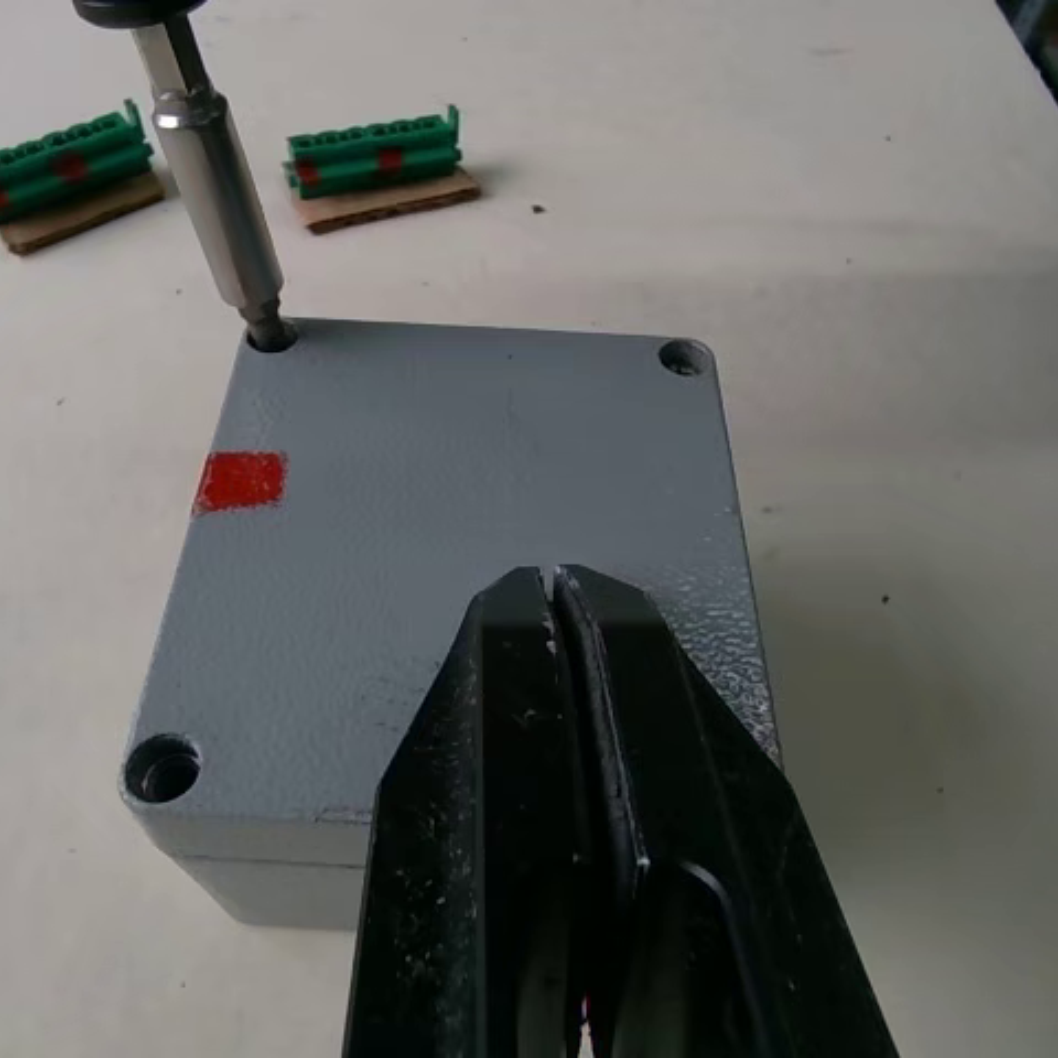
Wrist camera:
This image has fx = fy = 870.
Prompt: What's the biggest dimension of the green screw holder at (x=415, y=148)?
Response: 4.6cm

